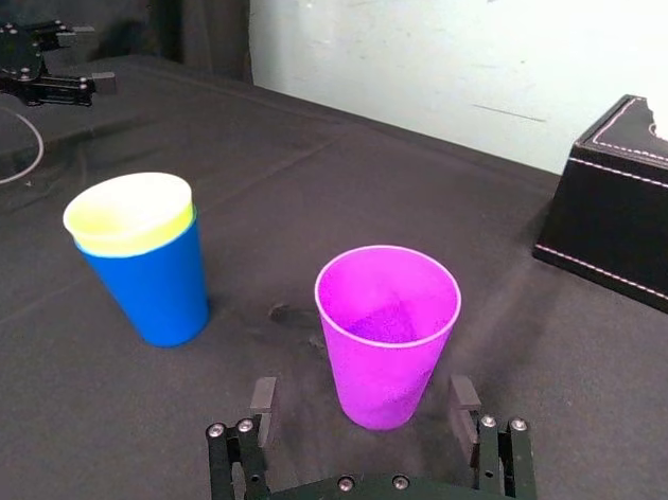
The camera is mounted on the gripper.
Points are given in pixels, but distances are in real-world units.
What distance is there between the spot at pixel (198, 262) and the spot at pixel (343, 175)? 22.3 cm
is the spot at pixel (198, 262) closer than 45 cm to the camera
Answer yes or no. yes
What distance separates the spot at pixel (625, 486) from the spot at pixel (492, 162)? It's about 33.0 cm.
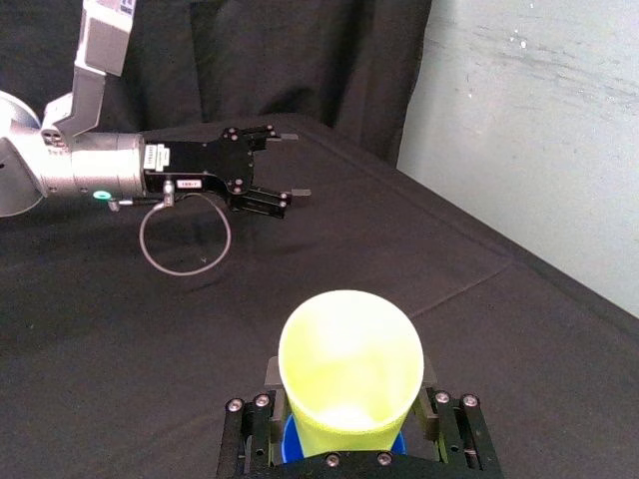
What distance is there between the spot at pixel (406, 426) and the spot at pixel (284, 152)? 50.9 cm
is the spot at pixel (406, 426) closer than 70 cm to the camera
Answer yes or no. yes
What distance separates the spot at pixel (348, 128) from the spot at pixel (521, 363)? It's about 69.1 cm.
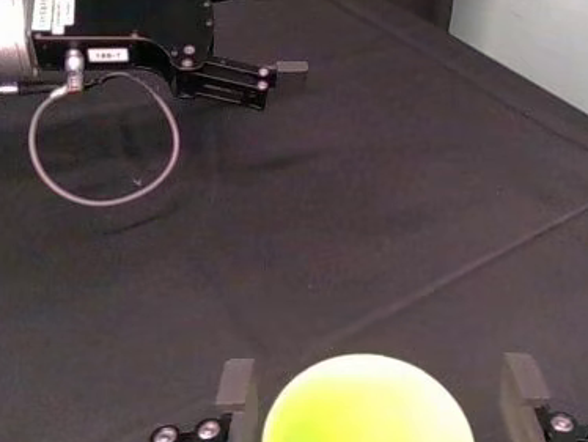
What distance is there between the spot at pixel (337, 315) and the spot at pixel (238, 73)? 14.6 cm
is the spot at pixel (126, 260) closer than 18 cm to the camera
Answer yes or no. no
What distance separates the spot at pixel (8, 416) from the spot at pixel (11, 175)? It's about 19.4 cm.
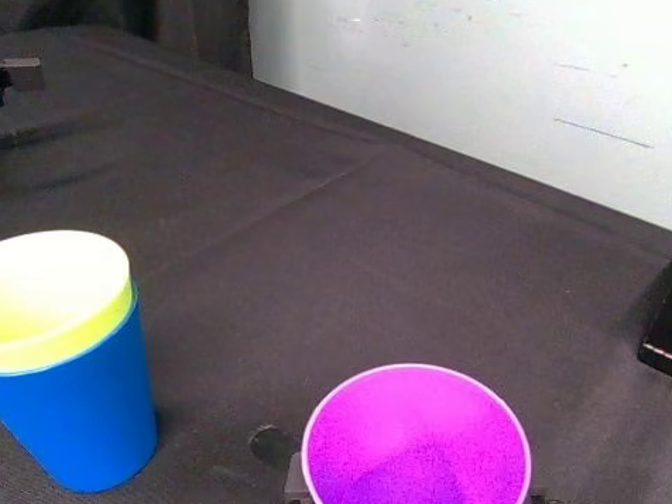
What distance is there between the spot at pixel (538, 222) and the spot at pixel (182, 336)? 25.9 cm
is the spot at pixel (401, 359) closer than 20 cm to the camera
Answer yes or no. no
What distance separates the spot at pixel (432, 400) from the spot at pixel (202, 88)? It's about 53.2 cm.
